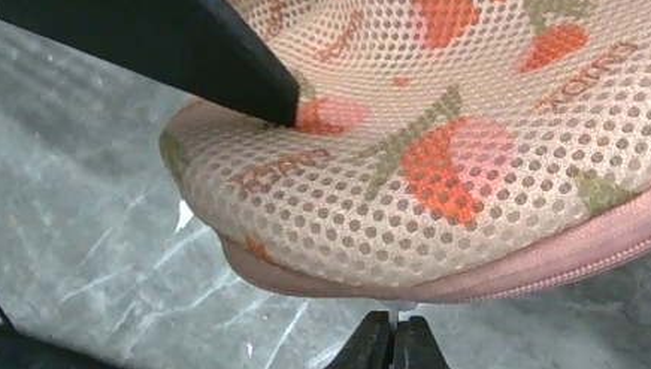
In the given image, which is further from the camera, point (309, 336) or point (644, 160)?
point (309, 336)

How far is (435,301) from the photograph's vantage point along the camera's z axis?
0.401 ft

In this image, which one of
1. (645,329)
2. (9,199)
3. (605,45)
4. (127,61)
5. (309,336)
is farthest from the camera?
(9,199)

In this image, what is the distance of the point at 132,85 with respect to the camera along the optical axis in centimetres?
35.1

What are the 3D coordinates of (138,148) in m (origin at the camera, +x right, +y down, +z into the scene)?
(-0.090, -0.017, 0.336)

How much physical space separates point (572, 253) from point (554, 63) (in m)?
0.05

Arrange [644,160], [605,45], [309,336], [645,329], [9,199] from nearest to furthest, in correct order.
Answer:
[644,160] < [605,45] < [645,329] < [309,336] < [9,199]

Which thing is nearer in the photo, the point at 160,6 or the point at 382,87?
the point at 160,6

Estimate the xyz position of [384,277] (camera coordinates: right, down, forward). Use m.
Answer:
(0.011, 0.017, 0.120)

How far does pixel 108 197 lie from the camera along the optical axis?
340 millimetres

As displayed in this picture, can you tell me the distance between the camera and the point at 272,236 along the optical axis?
0.13 meters

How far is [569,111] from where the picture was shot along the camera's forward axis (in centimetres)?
11.9

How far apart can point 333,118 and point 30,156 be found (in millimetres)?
276

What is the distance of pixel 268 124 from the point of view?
15.8cm

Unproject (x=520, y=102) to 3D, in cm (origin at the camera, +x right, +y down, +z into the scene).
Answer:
(4.0, -1.7, 13.0)

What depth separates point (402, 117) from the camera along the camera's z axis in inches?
5.87

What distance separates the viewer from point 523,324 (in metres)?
0.21

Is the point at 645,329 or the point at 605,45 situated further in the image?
the point at 645,329

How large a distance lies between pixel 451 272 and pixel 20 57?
1.197ft

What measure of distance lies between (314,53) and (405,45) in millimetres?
30

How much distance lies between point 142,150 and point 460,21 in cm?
20.3

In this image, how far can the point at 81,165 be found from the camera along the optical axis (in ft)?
1.17

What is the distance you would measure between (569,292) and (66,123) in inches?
11.12
